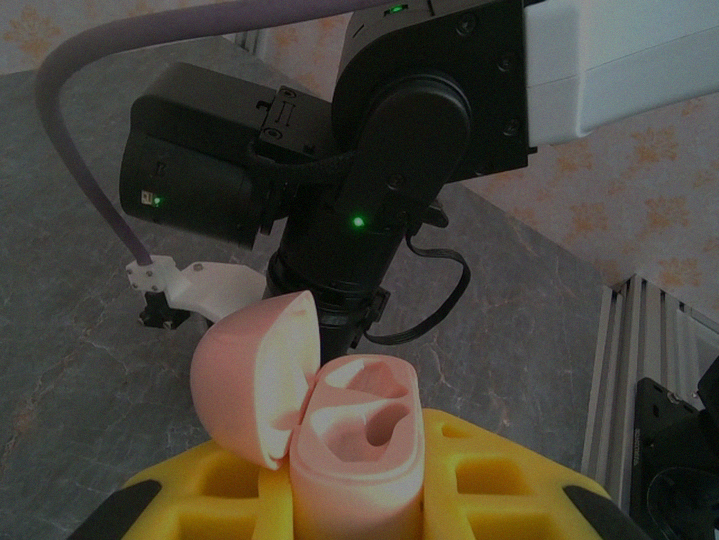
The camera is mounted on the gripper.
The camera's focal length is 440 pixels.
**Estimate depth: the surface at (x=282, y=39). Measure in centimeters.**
74.3

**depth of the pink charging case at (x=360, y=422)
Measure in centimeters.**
7.4

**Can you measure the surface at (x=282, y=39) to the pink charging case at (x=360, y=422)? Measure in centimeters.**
79.7

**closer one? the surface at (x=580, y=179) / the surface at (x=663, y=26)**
surface at (x=663, y=26)

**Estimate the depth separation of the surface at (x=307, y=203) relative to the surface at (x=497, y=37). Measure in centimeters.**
6.6

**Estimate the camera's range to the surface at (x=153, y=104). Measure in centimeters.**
16.5

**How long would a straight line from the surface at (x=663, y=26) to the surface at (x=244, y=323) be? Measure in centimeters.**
15.0

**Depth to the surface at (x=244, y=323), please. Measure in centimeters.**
7.6

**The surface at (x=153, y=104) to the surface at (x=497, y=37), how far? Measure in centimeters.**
12.3

